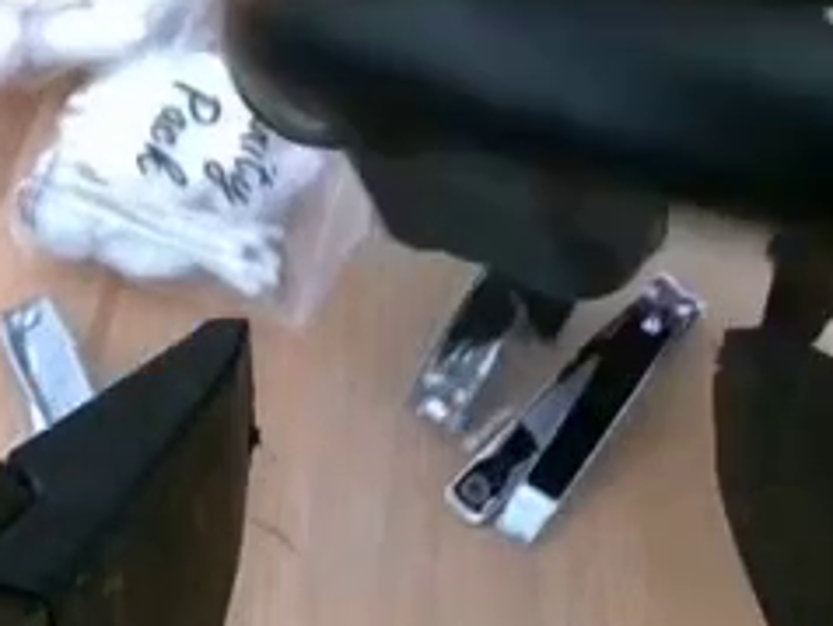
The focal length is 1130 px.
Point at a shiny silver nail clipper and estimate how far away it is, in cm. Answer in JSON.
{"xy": [512, 491], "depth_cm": 26.2}
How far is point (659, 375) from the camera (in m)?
0.278
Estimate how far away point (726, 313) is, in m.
0.286
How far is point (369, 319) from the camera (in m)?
0.303
